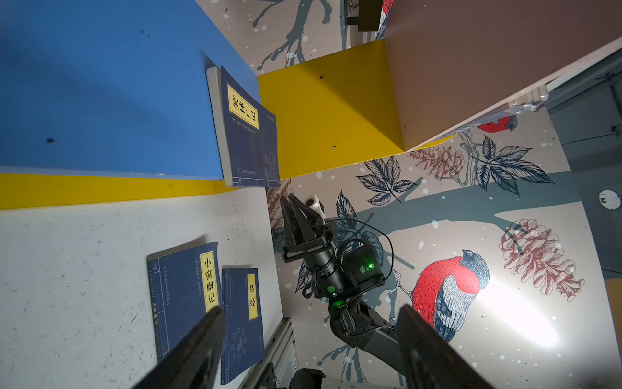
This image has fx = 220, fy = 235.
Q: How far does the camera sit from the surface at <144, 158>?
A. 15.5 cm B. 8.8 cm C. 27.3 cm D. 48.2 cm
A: A.
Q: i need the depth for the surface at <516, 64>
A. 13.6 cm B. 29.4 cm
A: A.
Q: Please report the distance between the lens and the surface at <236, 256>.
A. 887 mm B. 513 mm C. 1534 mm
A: B.
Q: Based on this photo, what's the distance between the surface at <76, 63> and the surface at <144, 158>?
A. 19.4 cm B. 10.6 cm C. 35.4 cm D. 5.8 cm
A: D.
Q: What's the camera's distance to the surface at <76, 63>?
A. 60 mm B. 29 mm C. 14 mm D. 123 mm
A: D.
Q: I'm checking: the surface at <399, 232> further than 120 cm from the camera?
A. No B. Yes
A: A.
